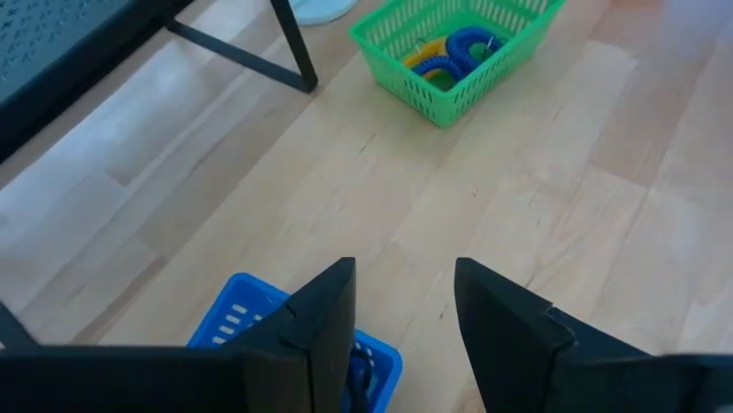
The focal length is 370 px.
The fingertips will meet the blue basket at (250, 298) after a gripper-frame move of 86 millimeters left, 77 millimeters down and 103 millimeters forward.
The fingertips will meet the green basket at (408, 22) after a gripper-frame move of 24 millimeters right, 102 millimeters up and 282 millimeters forward.
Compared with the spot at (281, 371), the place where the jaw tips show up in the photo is higher.
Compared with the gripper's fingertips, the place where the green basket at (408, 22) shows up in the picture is higher.
